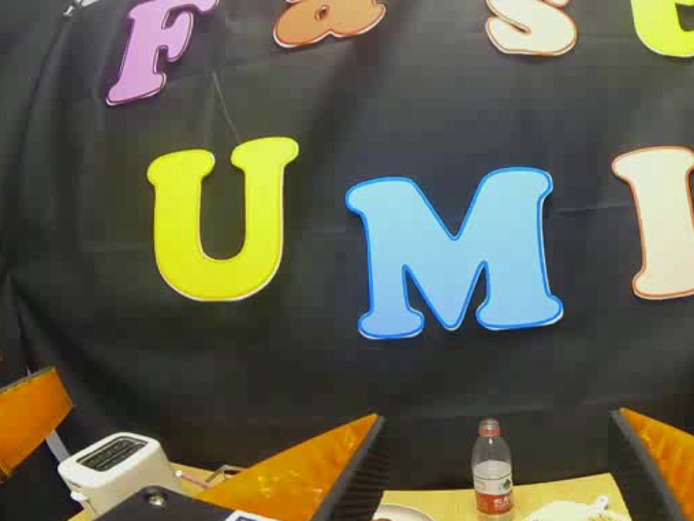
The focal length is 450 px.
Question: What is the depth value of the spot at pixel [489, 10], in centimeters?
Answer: The spot at pixel [489, 10] sits about 67.6 centimeters away.

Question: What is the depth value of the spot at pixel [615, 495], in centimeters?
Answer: The spot at pixel [615, 495] sits about 52.5 centimeters away.

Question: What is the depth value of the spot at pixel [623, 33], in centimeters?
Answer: The spot at pixel [623, 33] sits about 61.4 centimeters away.

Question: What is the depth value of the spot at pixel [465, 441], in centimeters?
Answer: The spot at pixel [465, 441] sits about 69.5 centimeters away.

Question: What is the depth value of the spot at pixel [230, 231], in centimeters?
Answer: The spot at pixel [230, 231] sits about 77.4 centimeters away.

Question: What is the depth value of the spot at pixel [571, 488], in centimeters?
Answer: The spot at pixel [571, 488] sits about 59.3 centimeters away.

